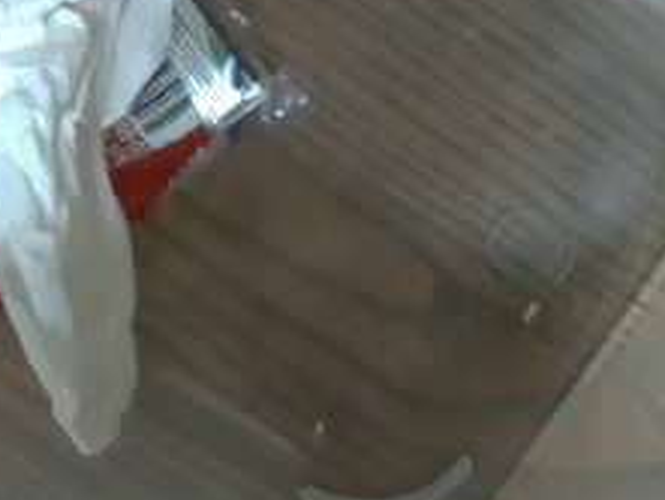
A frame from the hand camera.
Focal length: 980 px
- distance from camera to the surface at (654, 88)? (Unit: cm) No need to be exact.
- 20 cm or so.
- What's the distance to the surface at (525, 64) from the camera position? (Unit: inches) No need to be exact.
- That's 8 in.
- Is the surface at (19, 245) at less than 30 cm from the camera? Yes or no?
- yes
